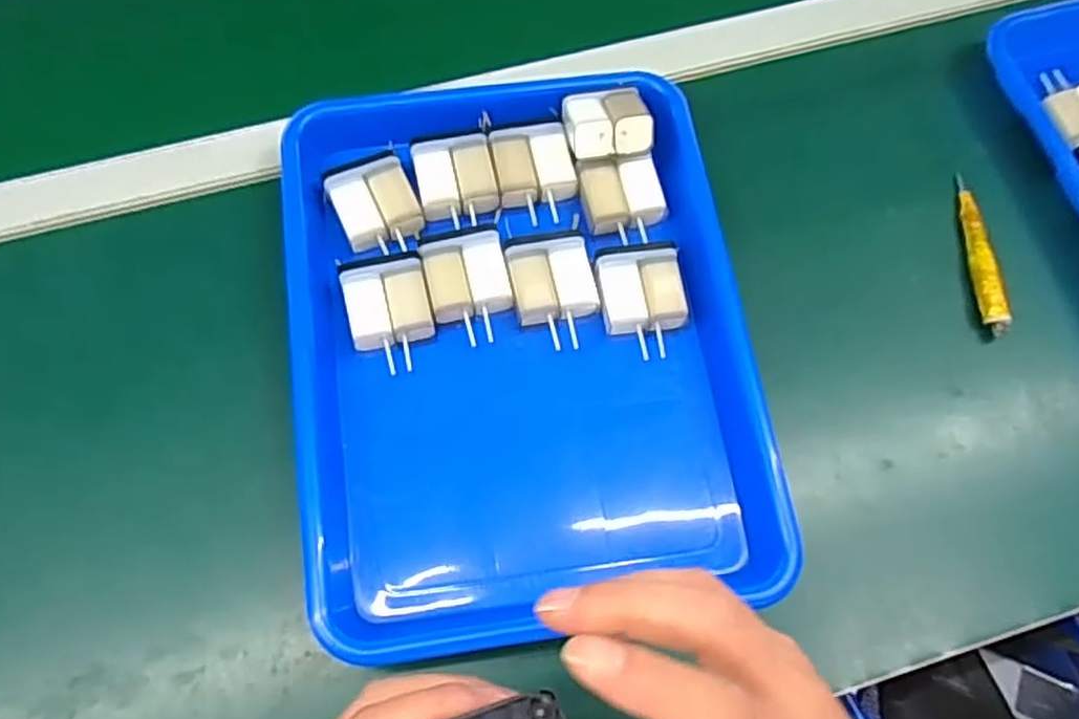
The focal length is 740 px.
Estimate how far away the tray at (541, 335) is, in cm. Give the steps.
Opposite edges: (541, 81), (541, 642)
Actual size parallel to the image plane ≈ 31.9 cm
Size in pixels = 642 − 81 = 561 px
Distance = focal length × actual size ÷ size in pixels = 740 × 31.9 ÷ 561 = 42.1 cm
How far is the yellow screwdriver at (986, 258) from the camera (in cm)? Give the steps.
Opposite edges: (959, 179), (999, 335)
Actual size parallel to the image plane ≈ 10.2 cm
Size in pixels = √((999 − 959)² + (335 − 179)²) = 161 px
Distance = focal length × actual size ÷ size in pixels = 740 × 10.2 ÷ 161 = 46.9 cm
